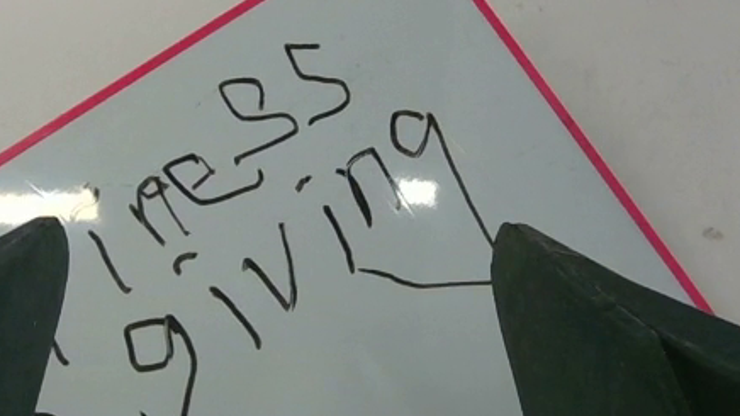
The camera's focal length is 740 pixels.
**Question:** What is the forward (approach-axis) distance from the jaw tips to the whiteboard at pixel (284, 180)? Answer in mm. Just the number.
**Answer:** 142

